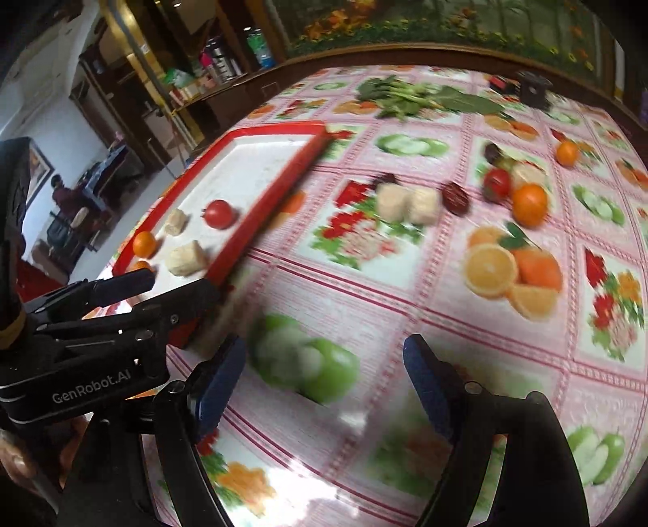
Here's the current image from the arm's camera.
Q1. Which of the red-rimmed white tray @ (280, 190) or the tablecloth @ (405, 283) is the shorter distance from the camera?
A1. Looks like the tablecloth.

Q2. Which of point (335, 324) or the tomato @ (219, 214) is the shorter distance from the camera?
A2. Looks like point (335, 324).

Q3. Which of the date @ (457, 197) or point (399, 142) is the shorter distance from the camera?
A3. Looks like the date @ (457, 197).

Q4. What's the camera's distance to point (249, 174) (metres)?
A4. Estimated at 0.302 m.

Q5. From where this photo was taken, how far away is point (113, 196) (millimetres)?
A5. It's about 2548 mm away.

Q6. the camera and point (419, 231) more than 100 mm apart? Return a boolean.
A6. True

